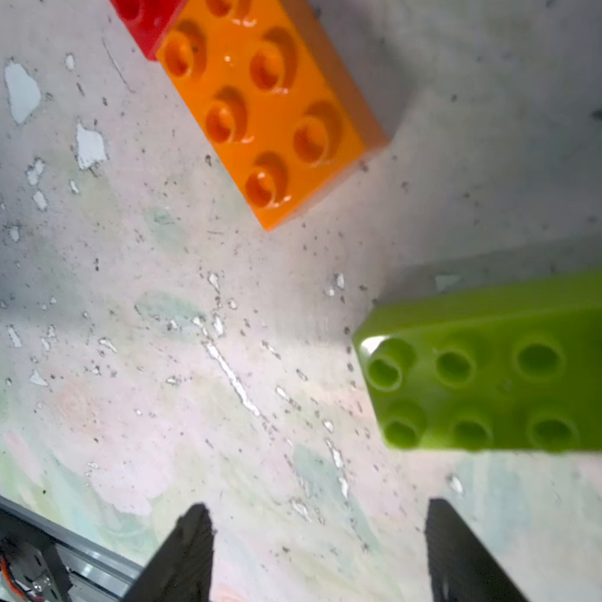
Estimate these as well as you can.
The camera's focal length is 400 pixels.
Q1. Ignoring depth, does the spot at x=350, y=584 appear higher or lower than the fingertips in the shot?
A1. lower

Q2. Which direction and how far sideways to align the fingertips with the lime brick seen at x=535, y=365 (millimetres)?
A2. right: 44 mm

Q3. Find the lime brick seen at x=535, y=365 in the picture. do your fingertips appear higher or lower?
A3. lower

